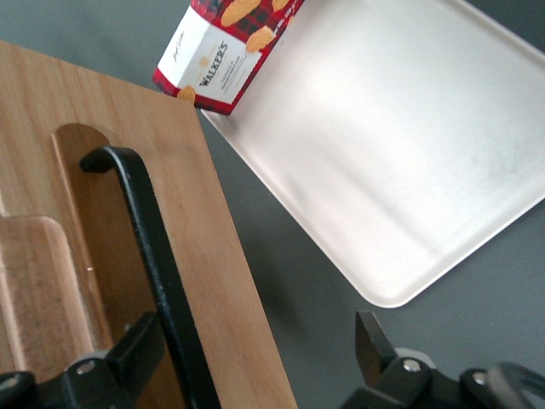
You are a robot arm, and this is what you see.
Operator: Which of the point at 522,183 or the point at 289,320 is the shorter distance from the camera?
Robot: the point at 522,183
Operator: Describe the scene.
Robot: A wooden piece with a black bar attached sits on the left of a dark grey surface. A pale rectangular tray lies at the upper right, with a red and white Walkers box overlapping its edge. Black gripper parts show along the bottom.
Operator: Depth estimate for the point at 504,150, please. Give it in metres.
Robot: 0.295 meters
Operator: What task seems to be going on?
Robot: Possibly reaching among tabletop objects; the exact task is unclear.
Operator: How far does the handle at 162,281 lie from the point of view of this shot (metres)?
Robot: 0.144 meters
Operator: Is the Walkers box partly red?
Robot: Yes, the box is partly red.
Operator: Is the point at 259,121 nearer to the camera than the point at 435,361, or the other way round?
Robot: the point at 435,361
